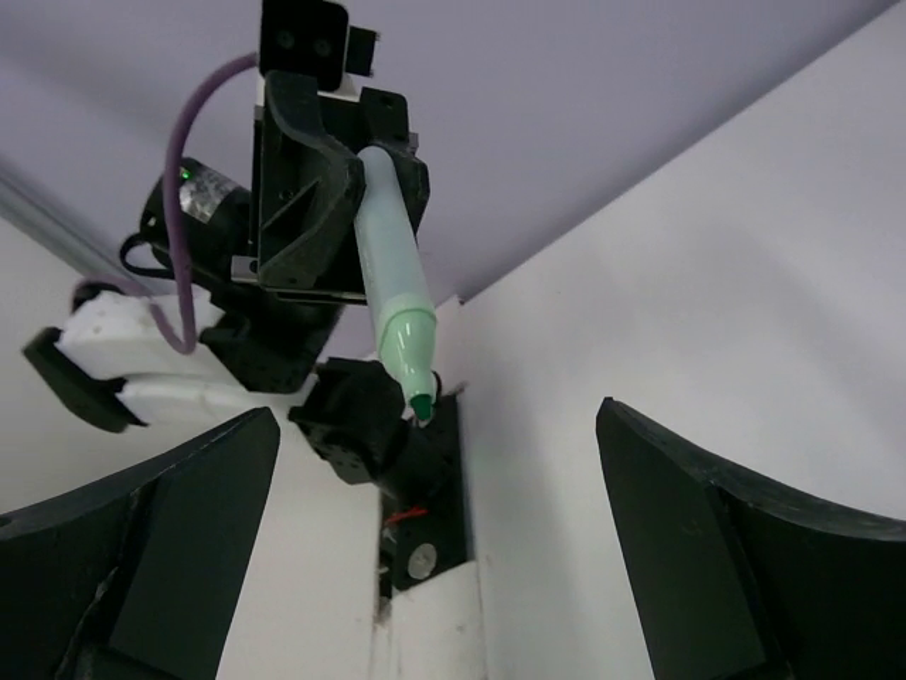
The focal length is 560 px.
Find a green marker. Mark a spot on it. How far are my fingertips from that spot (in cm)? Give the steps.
Where the fingertips would meet: pixel (436, 416), depth ≈ 14.9 cm
Green marker: pixel (401, 305), depth ≈ 15.1 cm
Forward = object depth - fingertip depth = 15.1 - 14.9 = 0.2 cm
Right of the fingertips ≈ -0.9 cm
Down from the fingertips ≈ -3.0 cm
Straight-line distance = √(forward² + right² + down²) = √(0.2² + (-0.9)² + (-3.0)²) = 3.1 cm
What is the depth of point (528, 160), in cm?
63.0
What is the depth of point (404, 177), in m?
0.187
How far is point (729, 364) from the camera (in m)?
0.393
